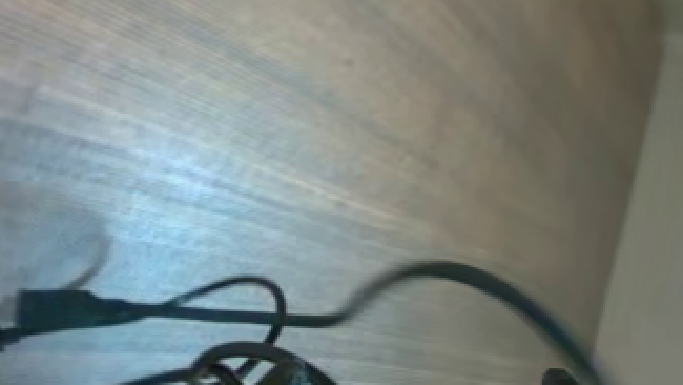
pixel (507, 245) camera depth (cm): 58.8
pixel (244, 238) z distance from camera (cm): 33.5
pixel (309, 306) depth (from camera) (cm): 38.6
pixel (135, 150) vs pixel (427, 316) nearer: pixel (135, 150)
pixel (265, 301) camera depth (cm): 35.7
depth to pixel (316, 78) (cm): 35.1
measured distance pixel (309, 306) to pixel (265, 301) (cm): 3.6
